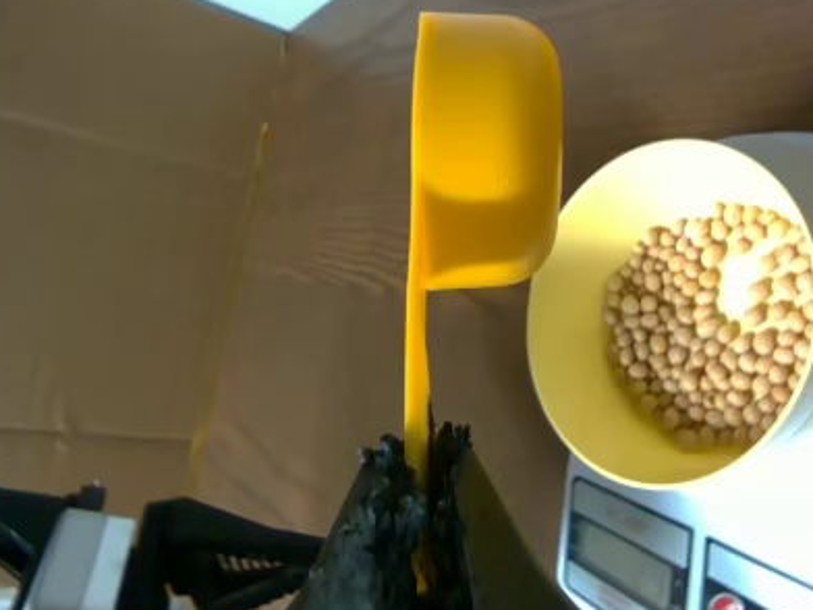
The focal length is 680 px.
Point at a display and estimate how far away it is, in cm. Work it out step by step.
Pixel: (608, 555)
Edge pixels: (576, 538), (671, 592)
Span in the image = sqrt((671 - 576)**2 + (592 - 538)**2) = 109 px
Real span ~ 5.0 cm
Depth = focal length * real span / span in the image = 680 * 5.0 / 109 = 31.2 cm
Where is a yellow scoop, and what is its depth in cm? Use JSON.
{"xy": [484, 208], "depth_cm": 11.2}
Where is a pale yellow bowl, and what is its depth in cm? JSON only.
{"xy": [664, 183], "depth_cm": 25.3}
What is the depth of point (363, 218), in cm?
63.2
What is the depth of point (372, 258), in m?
0.604
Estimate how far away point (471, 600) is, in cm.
5.9
